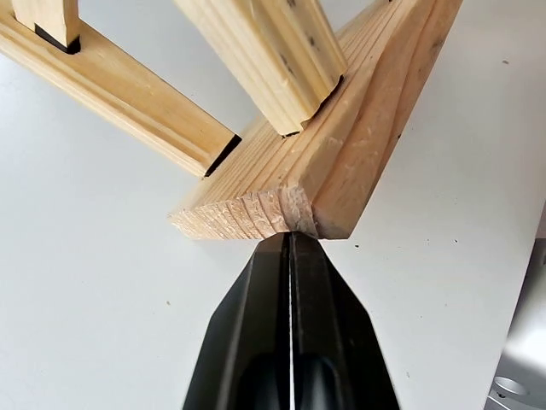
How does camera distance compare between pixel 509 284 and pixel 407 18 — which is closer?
pixel 407 18

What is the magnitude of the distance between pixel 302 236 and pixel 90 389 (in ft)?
0.461

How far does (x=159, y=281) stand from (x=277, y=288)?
4.95 inches

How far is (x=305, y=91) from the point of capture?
0.088 m

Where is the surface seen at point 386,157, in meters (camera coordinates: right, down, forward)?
(0.040, -0.024, 0.098)

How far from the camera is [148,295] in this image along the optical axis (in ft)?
0.521

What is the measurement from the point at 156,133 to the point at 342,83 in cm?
10.0

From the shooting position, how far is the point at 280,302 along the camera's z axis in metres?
0.063

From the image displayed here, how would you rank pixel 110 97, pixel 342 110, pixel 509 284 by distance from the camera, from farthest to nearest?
pixel 509 284
pixel 110 97
pixel 342 110

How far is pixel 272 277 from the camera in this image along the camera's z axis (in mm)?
69

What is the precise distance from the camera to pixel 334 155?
8.4cm

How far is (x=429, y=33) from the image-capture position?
0.113 m

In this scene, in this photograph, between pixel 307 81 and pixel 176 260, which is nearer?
pixel 307 81

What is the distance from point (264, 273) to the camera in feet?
0.230

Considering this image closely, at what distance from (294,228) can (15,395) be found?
0.166 meters

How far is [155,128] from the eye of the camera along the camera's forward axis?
0.141 metres

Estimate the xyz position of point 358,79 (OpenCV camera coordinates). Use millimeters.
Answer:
(28, -51, 93)

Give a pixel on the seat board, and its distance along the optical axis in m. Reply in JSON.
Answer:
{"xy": [375, 145], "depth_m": 0.093}
